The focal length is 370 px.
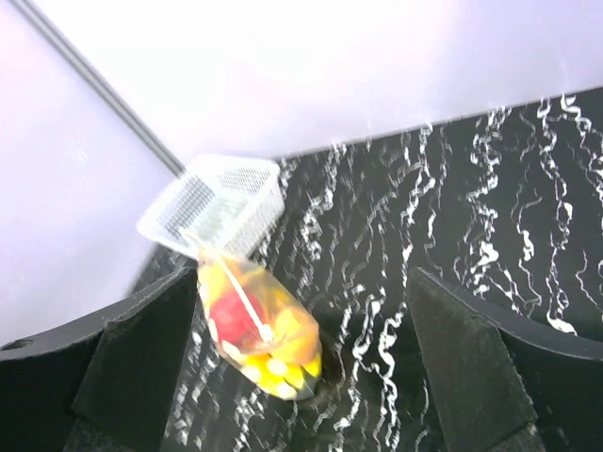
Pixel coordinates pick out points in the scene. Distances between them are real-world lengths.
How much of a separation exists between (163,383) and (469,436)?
0.295 ft

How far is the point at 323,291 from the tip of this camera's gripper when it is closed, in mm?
515

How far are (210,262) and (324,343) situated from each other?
220mm

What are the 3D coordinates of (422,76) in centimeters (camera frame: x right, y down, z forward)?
(23.4, -30.6, 73.1)

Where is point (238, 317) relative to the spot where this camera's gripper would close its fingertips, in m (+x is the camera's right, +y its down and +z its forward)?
(-0.087, 0.098, 0.345)

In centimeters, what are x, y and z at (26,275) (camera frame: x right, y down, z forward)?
(-61.1, 10.0, 80.1)

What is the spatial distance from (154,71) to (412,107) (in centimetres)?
62.2

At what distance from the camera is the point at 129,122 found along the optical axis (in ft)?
3.369

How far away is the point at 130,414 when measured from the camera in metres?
0.094

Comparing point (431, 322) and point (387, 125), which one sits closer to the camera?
point (431, 322)

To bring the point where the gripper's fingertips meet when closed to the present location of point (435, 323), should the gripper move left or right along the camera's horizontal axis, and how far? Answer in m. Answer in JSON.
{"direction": "right", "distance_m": 0.044}

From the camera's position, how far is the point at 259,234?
32.00 inches

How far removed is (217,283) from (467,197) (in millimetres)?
442

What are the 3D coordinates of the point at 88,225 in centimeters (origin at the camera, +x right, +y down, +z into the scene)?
(-54.6, -1.1, 92.0)

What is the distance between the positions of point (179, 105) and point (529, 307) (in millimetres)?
901

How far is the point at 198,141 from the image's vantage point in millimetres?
1065

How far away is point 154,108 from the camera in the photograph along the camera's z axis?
100.3 centimetres

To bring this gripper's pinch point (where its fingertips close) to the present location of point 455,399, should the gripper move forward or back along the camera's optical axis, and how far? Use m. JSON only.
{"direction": "back", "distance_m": 0.045}

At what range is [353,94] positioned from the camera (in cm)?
80.5

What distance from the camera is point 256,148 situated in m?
1.021

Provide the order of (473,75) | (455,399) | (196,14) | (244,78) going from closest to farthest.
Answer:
(455,399), (473,75), (196,14), (244,78)

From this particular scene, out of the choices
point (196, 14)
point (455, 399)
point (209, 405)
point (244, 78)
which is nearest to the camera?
point (455, 399)

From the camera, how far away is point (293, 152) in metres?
0.997

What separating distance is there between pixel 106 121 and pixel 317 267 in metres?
0.722

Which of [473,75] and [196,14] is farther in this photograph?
[196,14]

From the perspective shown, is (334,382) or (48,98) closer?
(334,382)

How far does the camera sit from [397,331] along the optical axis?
0.543 m
